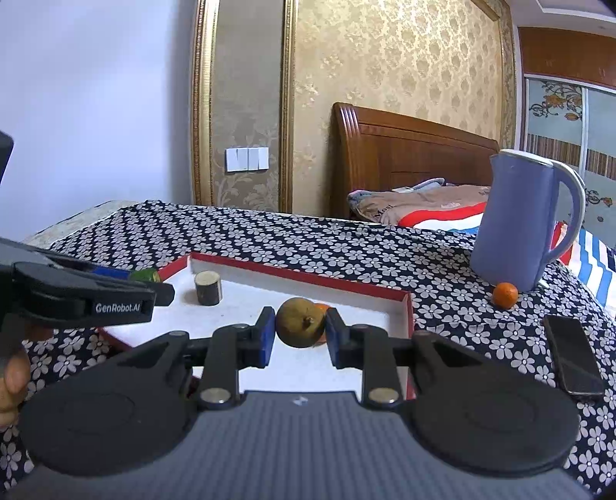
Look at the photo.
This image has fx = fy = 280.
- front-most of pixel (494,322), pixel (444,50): pixel (494,322)
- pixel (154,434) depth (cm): 4.0
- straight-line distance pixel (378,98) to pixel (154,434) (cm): 157.2
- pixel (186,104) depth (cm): 96.4
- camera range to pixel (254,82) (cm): 98.4
